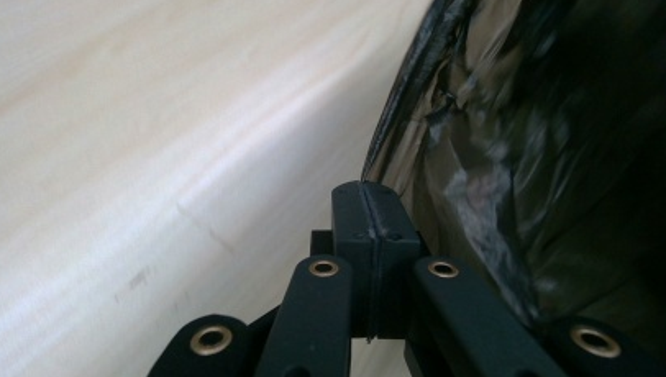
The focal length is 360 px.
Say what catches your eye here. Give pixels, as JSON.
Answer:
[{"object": "film", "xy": [507, 154]}]

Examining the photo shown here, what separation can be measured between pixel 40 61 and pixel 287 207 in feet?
0.657

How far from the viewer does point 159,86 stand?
0.253 meters

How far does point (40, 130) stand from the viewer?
0.219 metres

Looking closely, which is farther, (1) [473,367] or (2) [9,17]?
(2) [9,17]

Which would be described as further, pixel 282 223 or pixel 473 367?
pixel 282 223

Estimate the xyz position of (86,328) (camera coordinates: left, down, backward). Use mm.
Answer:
(123, 70, -175)

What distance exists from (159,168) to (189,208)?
0.035m

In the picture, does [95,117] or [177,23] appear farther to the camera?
[177,23]

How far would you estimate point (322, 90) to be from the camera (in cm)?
28.2

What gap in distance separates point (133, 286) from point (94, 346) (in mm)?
32

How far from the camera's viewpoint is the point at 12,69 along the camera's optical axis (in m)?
0.234

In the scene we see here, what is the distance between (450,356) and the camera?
58 millimetres

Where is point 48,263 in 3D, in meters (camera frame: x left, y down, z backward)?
(0.151, 0.040, -0.186)

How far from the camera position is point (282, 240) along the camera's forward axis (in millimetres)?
218

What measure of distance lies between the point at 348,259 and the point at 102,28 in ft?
0.958

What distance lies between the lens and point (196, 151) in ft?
0.768

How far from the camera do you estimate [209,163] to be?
0.232 meters
